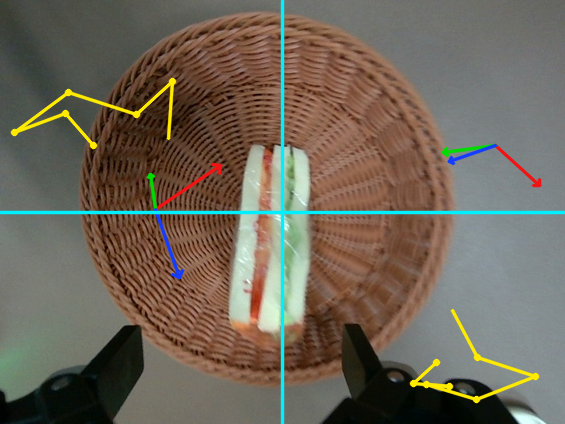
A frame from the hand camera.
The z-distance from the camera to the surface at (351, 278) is 0.309 metres.
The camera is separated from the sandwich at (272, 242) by 0.228 metres.
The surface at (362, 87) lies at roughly 0.250 metres from the camera.
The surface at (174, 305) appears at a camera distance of 0.317 metres.
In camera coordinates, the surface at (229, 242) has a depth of 0.316 metres.
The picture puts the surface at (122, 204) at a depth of 0.298 metres.
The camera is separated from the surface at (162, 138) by 0.302 metres.
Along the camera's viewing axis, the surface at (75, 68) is 0.312 metres out.
